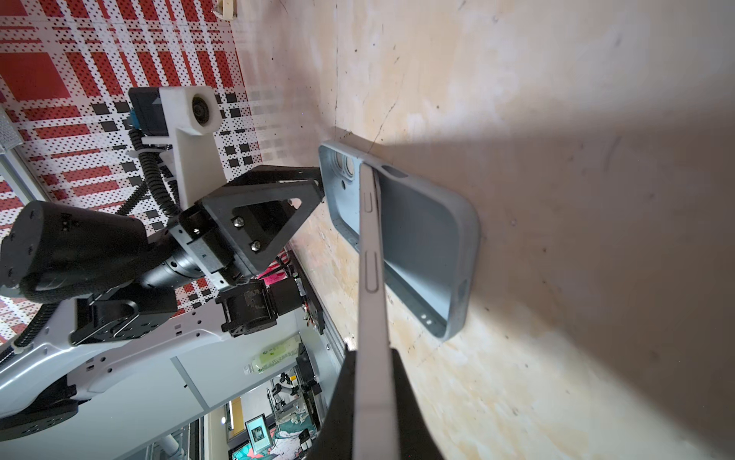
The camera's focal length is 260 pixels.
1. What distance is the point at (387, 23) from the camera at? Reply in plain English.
The depth of the point at (387, 23) is 0.114 meters.
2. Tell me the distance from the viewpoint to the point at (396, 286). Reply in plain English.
The image puts the point at (396, 286) at a depth of 0.154 meters.
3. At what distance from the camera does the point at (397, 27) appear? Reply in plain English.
From the viewpoint of this photo, the point at (397, 27) is 0.110 meters away.
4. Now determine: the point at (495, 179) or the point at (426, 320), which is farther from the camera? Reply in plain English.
Of the two, the point at (495, 179) and the point at (426, 320), the farther is the point at (426, 320).
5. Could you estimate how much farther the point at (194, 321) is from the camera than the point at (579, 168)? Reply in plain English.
The depth of the point at (194, 321) minus the depth of the point at (579, 168) comes out to 0.349 meters.
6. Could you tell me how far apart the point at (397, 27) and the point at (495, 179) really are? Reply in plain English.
The direct distance between the point at (397, 27) and the point at (495, 179) works out to 0.075 meters.
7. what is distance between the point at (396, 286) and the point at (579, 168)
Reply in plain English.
distance from the point at (396, 286) to the point at (579, 168) is roughly 0.107 meters
